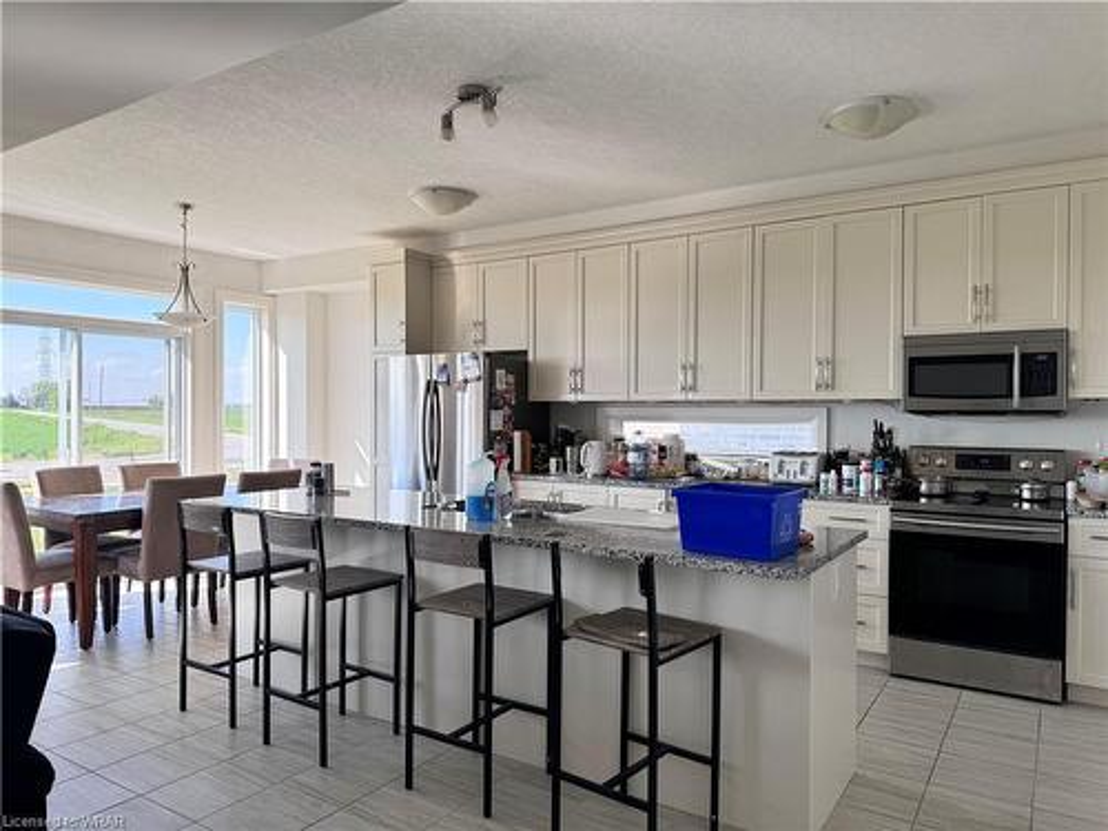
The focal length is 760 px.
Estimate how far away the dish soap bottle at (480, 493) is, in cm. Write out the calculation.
Opposite edges: (481, 454), (481, 523)
Physical size ≈ 26.9 cm
Size in the image = 523 - 454 = 69 px
Distance = focal length * physical size / size in the image = 760 * 26.9 / 69 = 296.3 cm
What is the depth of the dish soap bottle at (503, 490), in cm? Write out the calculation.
Opposite edges: (502, 456), (506, 516)
Physical size ≈ 23.7 cm
Size in the image = sqrt((506 - 502)^2 + (516 - 456)^2) = 60 px
Distance = focal length * physical size / size in the image = 760 * 23.7 / 60 = 300.2 cm
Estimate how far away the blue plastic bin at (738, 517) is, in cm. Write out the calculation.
Opposite edges: (676, 516), (801, 523)
Physical size ≈ 38.1 cm
Size in the image = sqrt((801 - 676)^2 + (523 - 516)^2) = 125 px
Distance = focal length * physical size / size in the image = 760 * 38.1 / 125 = 231.6 cm
